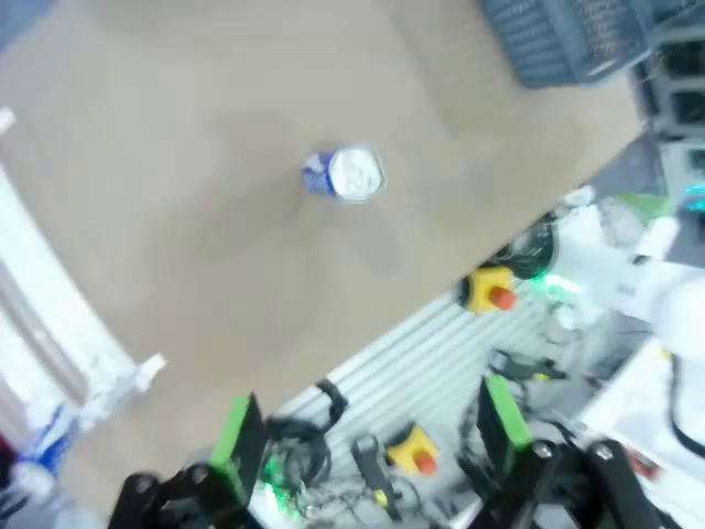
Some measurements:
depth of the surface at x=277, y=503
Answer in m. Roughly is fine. 0.64 metres
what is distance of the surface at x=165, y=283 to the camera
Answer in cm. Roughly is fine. 42 centimetres
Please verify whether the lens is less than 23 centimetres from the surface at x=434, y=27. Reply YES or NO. NO
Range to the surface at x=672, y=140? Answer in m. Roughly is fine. 1.84 metres
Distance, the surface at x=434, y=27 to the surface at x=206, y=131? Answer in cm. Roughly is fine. 31 centimetres
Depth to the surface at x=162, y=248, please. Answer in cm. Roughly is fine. 41 centimetres
